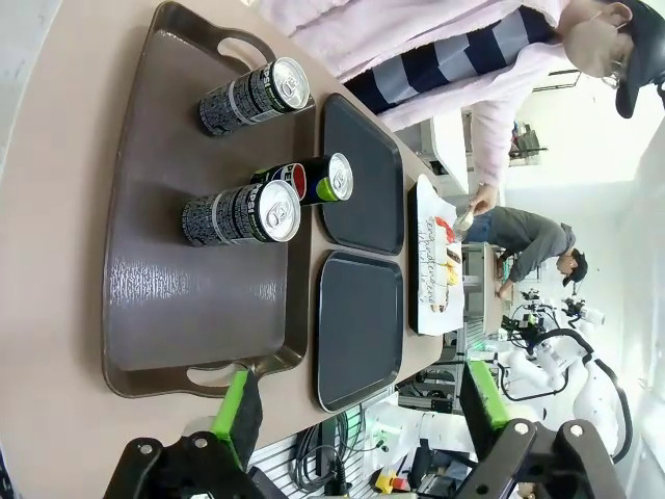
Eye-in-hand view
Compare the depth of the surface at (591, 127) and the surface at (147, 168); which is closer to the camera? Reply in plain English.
the surface at (147, 168)

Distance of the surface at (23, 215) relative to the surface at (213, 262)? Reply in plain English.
roughly 208 mm

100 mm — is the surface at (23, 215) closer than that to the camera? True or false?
false

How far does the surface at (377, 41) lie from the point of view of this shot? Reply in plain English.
I'd say 603 mm.

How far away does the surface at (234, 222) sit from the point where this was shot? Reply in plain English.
It's 303 mm away.

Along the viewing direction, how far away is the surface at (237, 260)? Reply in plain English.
Approximately 422 mm.

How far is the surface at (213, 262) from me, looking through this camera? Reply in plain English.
Close to 392 mm.

